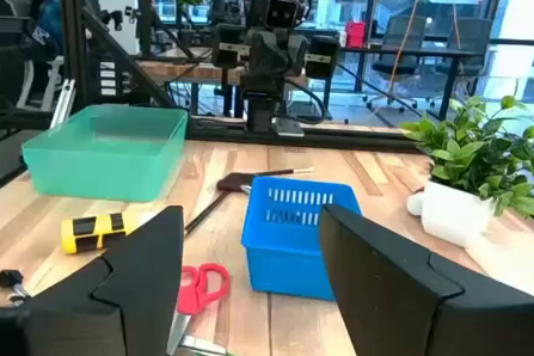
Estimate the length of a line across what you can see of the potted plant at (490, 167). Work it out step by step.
True size ≈ 13.1 cm
Edges: (477, 97), (499, 214)
Apparent size = sqrt((499 - 477)^2 + (214 - 97)^2) = 119 px
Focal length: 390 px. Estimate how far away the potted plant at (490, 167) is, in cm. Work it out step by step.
Distance from the camera = focal length * true size / apparent size = 390 * 13.1 / 119 = 42.9 cm
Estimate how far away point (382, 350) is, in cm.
8.1
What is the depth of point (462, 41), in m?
3.906
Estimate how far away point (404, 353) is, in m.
0.072
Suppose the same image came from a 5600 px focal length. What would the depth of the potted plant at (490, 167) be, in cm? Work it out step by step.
Distance from the camera = focal length * true size / apparent size = 5600 * 13.1 / 119 = 616.5 cm
